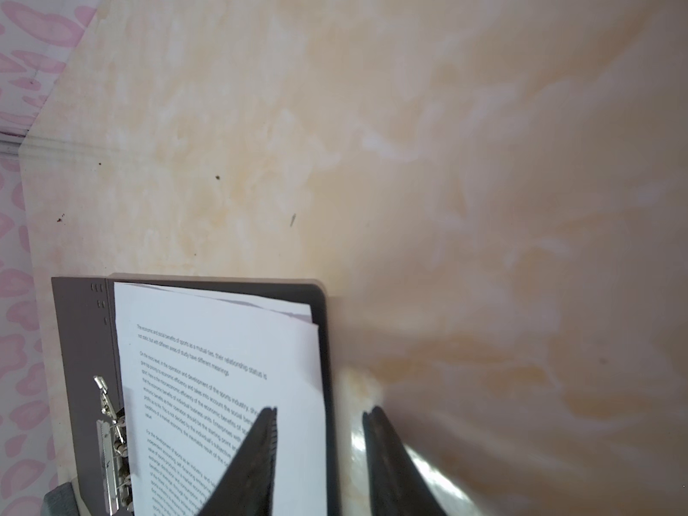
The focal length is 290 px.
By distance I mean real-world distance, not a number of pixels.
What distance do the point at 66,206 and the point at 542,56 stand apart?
1.443 feet

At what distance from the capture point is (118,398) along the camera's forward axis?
0.828 feet

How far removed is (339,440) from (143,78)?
22.7 cm

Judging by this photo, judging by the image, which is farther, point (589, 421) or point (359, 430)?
point (359, 430)

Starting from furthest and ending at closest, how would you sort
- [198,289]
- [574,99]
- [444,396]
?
[198,289], [444,396], [574,99]

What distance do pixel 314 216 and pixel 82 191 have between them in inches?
11.97

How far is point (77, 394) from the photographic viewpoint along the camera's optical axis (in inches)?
13.78

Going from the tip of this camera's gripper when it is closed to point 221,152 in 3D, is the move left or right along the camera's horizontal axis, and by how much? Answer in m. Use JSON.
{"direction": "left", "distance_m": 0.052}

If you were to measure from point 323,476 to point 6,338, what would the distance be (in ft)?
2.498

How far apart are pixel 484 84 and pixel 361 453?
0.115 metres

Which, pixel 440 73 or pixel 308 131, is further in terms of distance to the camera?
pixel 308 131

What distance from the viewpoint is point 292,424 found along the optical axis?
0.406ft

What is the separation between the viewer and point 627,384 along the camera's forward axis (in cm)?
6.7

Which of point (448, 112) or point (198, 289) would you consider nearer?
point (448, 112)

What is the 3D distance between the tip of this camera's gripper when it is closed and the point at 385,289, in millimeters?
47

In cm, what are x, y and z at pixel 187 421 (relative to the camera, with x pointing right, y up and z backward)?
(-10.1, -9.9, -17.8)

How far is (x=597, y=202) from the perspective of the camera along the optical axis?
2.64 inches

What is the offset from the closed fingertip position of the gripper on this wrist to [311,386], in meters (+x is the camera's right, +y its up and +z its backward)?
(-0.004, 0.002, -0.022)

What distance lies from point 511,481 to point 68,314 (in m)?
0.473

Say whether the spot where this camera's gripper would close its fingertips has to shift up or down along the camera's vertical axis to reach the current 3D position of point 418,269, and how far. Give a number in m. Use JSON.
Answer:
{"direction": "up", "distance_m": 0.047}

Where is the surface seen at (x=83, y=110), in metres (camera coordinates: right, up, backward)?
(-0.245, 0.130, -0.250)

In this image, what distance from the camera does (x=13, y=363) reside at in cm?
51.6

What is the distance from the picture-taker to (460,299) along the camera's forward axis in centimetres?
8.4

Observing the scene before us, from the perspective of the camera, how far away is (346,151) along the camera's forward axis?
99 mm

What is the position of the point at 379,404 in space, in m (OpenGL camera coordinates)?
(0.012, -0.047, -0.101)

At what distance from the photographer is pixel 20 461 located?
0.522 meters

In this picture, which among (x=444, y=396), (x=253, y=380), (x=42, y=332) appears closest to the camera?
(x=444, y=396)
